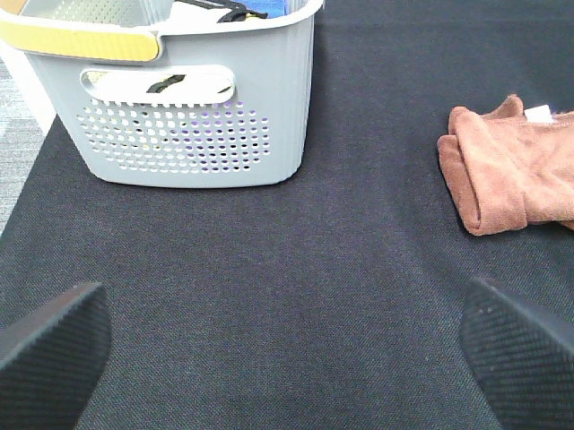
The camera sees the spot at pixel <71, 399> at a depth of 99 mm.
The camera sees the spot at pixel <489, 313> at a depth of 109 mm.
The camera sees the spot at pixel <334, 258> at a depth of 397 mm.
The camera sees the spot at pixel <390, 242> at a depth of 407 mm.
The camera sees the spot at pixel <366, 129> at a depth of 505 mm.
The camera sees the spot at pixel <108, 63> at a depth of 327 mm.
